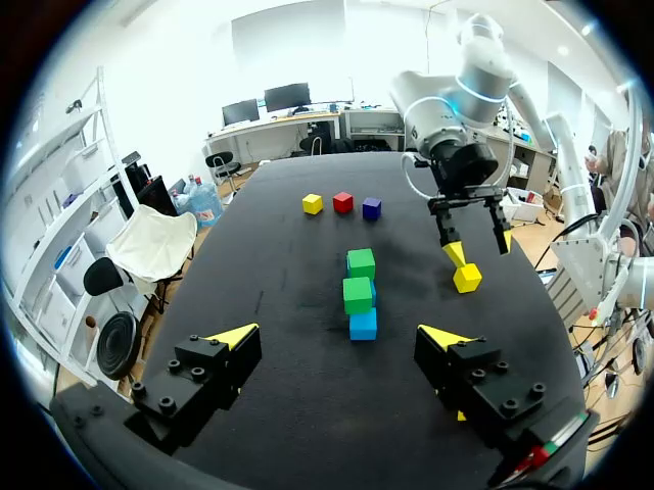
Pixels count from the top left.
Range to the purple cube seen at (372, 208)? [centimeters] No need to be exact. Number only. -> 41
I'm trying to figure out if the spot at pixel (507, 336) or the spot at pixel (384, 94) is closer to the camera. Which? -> spot at pixel (507, 336)
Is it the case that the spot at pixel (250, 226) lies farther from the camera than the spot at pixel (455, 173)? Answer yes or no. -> Yes.
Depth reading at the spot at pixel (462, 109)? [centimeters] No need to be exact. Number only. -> 27
